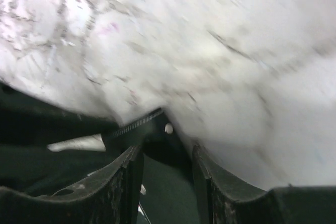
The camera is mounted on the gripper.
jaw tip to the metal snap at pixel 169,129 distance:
1.4cm.
